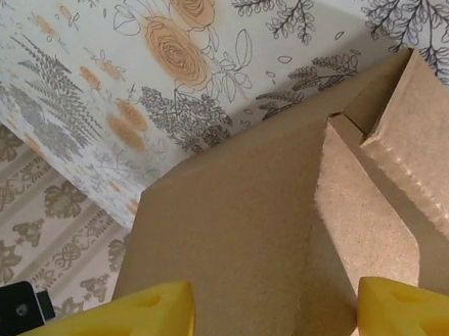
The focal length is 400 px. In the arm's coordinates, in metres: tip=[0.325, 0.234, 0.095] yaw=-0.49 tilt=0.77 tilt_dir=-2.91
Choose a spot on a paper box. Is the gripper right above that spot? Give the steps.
Paper box: at (371, 179)
Going straight down, the gripper lands at: (321, 232)
Offset right in the image ≈ 0.002 m
Offset up in the image ≈ -0.004 m
Image right, in the arm's axes = (cos(yaw), sin(yaw)) = (cos(-0.49), sin(-0.49)) = (0.882, -0.471)
Image up, in the arm's axes = (-sin(yaw), cos(yaw)) = (0.471, 0.882)
Move = offset right × image right + offset up × image up = 0.002 × (0.882, -0.471) + (-0.004) × (0.471, 0.882) = (0.000, -0.004) m
New position = tip + move = (0.325, 0.234) + (0.000, -0.004) = (0.325, 0.230) m
Distance to move = √(0.000² + (-0.004)²) = 0.004 m
Lined up (within 0.02 m)? 0.004 < 0.02, so yes
